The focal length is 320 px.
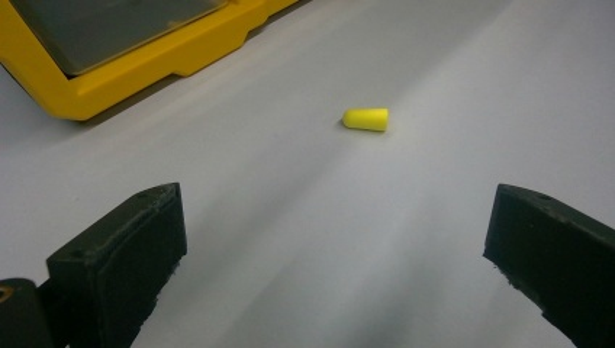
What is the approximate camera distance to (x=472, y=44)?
0.24 m

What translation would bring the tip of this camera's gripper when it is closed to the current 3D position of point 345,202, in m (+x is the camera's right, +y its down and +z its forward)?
(0.009, 0.006, 0.042)

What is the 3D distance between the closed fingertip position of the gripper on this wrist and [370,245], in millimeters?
42

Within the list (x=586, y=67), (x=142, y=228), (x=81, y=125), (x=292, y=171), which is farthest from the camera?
(x=586, y=67)

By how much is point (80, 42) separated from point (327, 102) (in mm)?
140

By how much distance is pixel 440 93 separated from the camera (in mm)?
203

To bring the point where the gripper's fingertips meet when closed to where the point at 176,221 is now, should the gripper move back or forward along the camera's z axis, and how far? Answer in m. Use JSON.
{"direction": "back", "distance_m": 0.033}

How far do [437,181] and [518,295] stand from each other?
0.06m

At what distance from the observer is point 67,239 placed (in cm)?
14.4

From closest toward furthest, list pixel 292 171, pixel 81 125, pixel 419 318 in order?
pixel 419 318 → pixel 292 171 → pixel 81 125

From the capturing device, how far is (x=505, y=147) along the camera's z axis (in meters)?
0.17

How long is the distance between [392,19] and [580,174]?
0.17 metres

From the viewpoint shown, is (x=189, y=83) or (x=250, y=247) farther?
(x=189, y=83)

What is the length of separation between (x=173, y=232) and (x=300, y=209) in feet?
0.26

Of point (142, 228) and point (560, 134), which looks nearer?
point (142, 228)

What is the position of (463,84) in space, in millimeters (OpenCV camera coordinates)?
(103, -59, 208)

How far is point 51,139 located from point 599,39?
1.254ft

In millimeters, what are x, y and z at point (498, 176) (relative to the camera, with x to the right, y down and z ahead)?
(100, 1, 164)

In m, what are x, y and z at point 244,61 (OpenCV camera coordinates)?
(-0.045, -0.081, 0.225)

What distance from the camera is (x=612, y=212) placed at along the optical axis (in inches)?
5.91

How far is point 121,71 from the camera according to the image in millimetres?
179

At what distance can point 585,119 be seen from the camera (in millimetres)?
187

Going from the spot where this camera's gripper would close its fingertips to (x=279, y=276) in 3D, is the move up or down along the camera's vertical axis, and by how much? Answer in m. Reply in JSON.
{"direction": "down", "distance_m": 0.036}

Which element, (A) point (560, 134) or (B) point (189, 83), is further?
(B) point (189, 83)

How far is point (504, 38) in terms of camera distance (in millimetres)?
240

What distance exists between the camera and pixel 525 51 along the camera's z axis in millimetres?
230

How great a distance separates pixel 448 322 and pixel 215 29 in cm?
21.3
